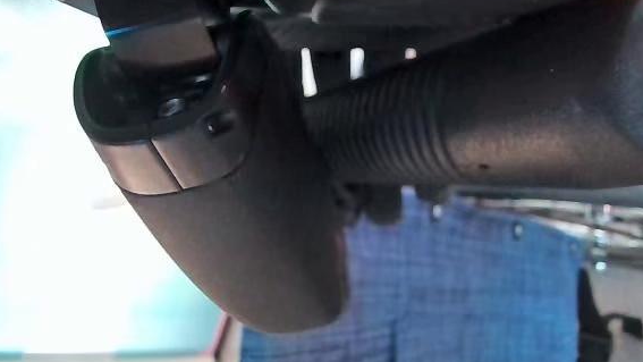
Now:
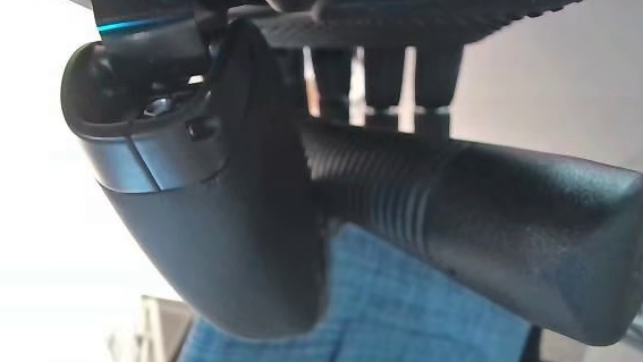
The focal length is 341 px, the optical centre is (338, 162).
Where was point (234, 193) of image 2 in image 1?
moved
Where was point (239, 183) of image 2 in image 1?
moved
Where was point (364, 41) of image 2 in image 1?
on the gripper
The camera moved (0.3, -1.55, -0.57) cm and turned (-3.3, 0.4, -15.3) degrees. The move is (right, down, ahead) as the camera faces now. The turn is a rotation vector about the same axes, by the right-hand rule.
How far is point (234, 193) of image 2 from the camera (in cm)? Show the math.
Match in image 1: it moved, so can't triangulate
Estimated depth ≈ 6.4 cm
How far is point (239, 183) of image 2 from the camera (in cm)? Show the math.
Match in image 1: it moved, so can't triangulate
Estimated depth ≈ 6.4 cm
